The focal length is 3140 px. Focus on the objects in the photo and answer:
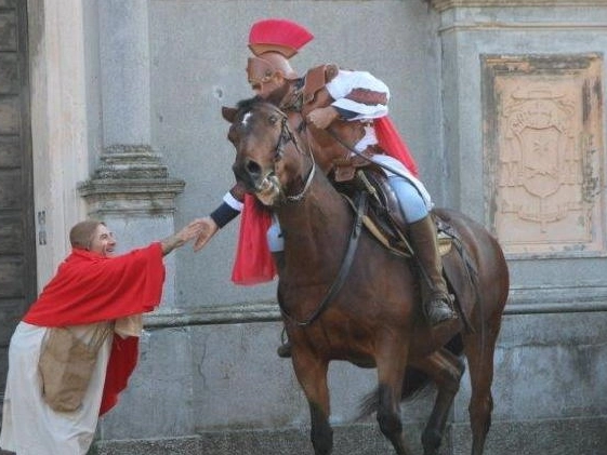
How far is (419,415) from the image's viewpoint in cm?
2027

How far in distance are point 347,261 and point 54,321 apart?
5.36 feet

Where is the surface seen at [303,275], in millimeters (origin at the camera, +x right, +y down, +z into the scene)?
(0, 223, 14688)

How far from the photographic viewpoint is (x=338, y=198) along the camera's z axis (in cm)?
1492

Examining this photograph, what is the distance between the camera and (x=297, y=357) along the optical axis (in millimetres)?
15243

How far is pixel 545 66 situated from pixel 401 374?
18.9ft

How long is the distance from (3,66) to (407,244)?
5829 mm

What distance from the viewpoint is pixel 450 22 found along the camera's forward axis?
2025cm

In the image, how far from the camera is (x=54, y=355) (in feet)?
51.0

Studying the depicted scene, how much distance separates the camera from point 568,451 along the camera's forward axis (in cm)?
2063

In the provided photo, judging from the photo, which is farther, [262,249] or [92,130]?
[92,130]

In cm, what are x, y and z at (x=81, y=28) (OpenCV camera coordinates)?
(-134, -121, 1900)

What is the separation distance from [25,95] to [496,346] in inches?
137

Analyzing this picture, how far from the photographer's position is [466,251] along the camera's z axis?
17.2 metres

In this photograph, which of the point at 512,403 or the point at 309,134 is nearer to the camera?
the point at 309,134

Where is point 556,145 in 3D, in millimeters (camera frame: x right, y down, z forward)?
(1652, -537, 20503)

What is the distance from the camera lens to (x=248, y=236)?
15.3 metres

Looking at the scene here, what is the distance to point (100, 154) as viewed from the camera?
18957 millimetres

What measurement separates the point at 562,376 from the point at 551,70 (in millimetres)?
2004

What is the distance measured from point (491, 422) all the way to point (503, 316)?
0.74 metres
